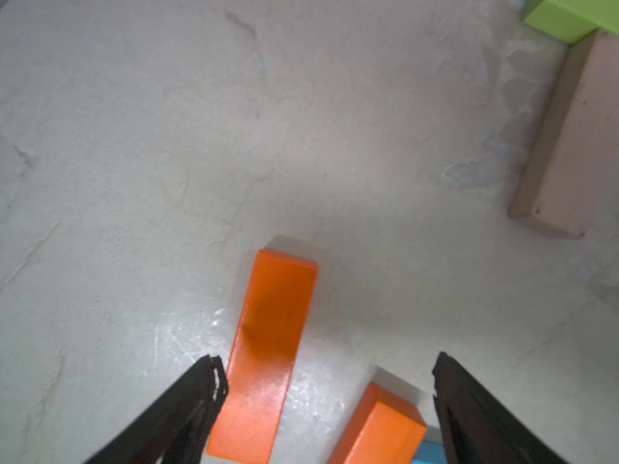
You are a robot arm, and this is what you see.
**How much more forward travel do the fingers need to be level with the orange block at 283,276?**
For the fingertips to be even with the orange block at 283,276, the arm must advance 3.2 centimeters.

**My fingers vs the pale tan wooden block at 556,200: how far apart, left to right?**
The side-to-side move that centers the gripper on the pale tan wooden block at 556,200 is 10.7 centimeters to the right.

**does the gripper need to shift left to line up with the orange block at 283,276**
Yes

**Before grasping the short lime green block at 580,20, what lateral and vertical alignment move is needed?**
Centering the claw on the short lime green block at 580,20 means moving it 11.9 centimeters to the right and 11.6 centimeters up.

**If we only count the gripper's forward direction, how far is the short lime green block at 580,20 from the fingertips?**
Projected onto the approach axis, the distance from the fingertips to the short lime green block at 580,20 comes to 9.0 centimeters.

**up or down in the picture so the gripper points at the pale tan wooden block at 556,200**
Seen from the hand camera, aiming at the pale tan wooden block at 556,200 calls for a shift up.

**Measure how far the orange block at 283,276 sits above or below the gripper's centerline in the wrist view.**
The TCP, moving up or down in the tool frame to center on the orange block at 283,276, needs to go 1.9 centimeters up.

